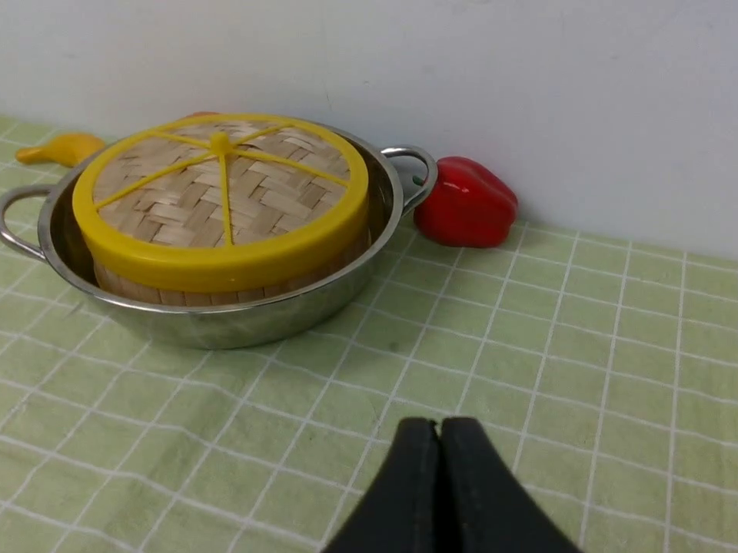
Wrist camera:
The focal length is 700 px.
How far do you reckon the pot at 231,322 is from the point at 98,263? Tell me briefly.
roughly 111 millimeters
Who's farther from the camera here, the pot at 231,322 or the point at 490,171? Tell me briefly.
Probably the point at 490,171.
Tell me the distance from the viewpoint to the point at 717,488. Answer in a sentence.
It's about 419 millimeters away.
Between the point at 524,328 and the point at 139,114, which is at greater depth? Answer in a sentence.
The farther one is the point at 139,114.
